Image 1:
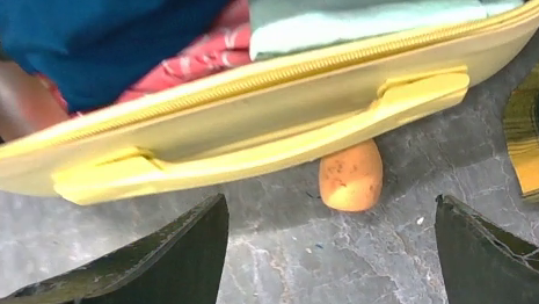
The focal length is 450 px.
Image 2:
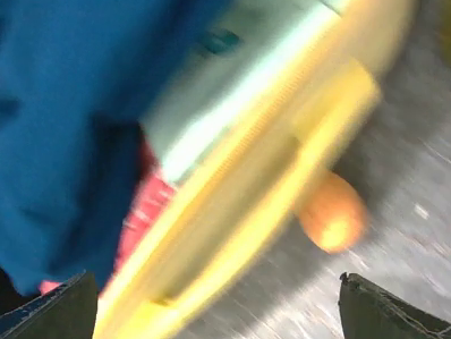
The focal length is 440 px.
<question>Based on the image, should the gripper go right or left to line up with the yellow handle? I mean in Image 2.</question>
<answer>Right</answer>
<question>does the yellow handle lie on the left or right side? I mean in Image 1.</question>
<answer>Left</answer>
